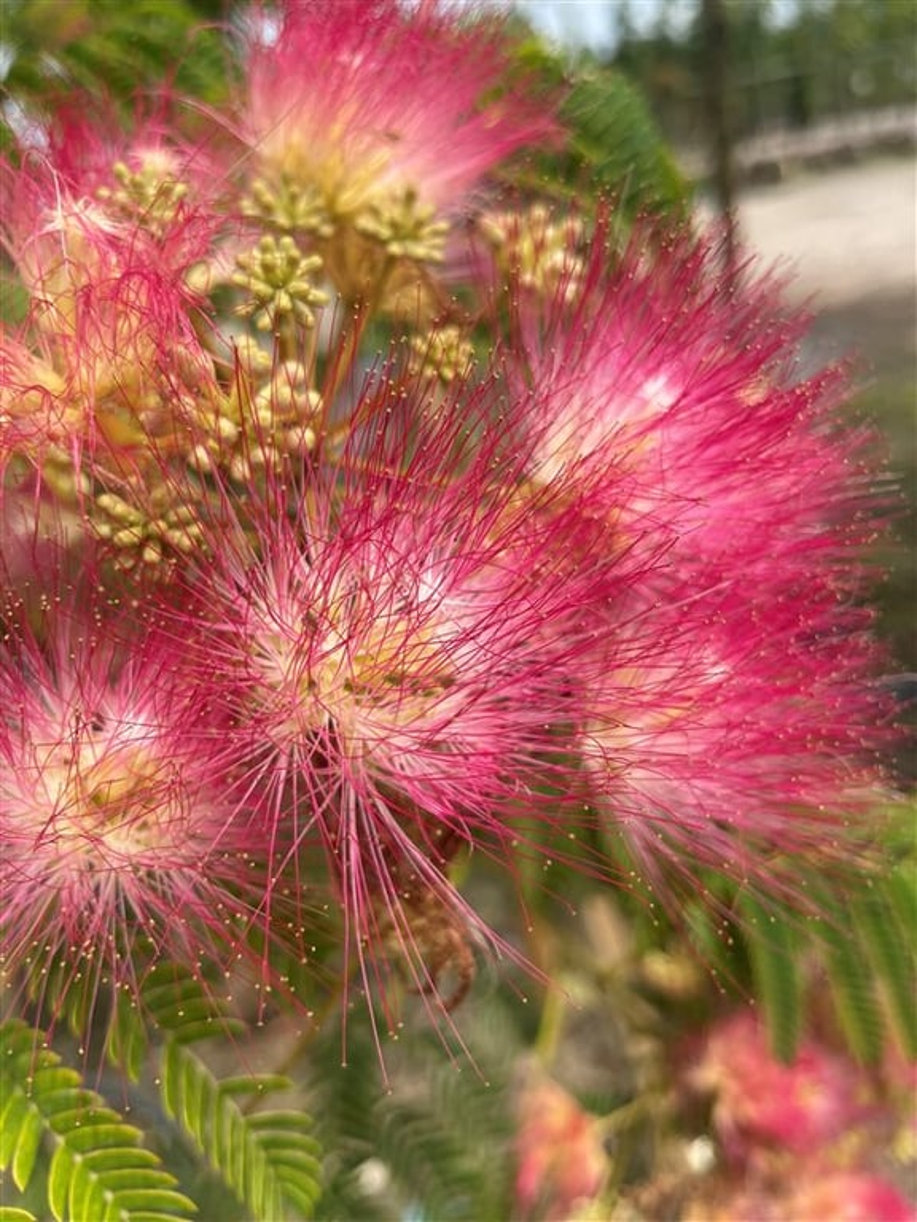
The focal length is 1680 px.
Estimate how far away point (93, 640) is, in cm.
16.5
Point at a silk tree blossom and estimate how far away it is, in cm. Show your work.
Pixel: (401, 667)
Edge pixels: (382, 958), (397, 395)
Size in pixels = sqrt((397 - 382)^2 + (958 - 395)^2) = 563 px
True size ≈ 5.5 cm
Distance from the camera = focal length * true size / size in pixels = 1680 * 5.5 / 563 = 16.4 cm
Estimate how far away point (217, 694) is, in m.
0.160
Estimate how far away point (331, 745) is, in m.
0.165
